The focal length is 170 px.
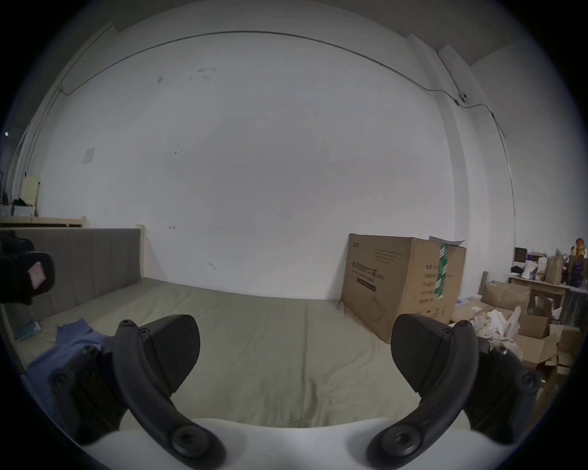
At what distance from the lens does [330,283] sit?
120.8 centimetres

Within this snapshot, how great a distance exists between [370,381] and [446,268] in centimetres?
65.7

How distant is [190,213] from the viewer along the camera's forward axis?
3.384 feet

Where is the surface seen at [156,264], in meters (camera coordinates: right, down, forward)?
(-0.998, 0.213, 0.992)

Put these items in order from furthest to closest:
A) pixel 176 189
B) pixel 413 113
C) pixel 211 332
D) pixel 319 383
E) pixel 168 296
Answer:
pixel 413 113
pixel 176 189
pixel 168 296
pixel 211 332
pixel 319 383

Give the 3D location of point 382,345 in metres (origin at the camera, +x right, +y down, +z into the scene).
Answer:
(0.389, 0.486, 0.600)

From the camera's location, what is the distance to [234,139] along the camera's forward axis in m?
1.056

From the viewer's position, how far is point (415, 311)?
63.3 centimetres

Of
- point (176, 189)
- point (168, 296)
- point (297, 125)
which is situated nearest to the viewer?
point (168, 296)

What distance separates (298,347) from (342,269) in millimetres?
738

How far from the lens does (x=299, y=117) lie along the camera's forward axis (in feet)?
3.682

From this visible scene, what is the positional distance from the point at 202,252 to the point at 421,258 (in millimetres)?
1242

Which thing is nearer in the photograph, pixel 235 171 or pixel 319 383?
pixel 319 383

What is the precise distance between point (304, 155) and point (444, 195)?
5.179 feet

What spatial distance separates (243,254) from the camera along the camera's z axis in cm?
110.1

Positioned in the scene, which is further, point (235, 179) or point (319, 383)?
point (235, 179)

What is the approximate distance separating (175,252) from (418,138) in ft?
7.803

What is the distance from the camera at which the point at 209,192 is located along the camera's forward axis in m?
1.048

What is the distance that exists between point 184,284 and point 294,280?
30.71 inches

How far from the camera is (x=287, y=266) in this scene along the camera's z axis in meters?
1.151

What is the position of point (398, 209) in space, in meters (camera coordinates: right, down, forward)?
(0.880, -0.218, 1.283)

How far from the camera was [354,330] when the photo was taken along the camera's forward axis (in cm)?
74.6

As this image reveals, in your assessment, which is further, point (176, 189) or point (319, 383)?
point (176, 189)
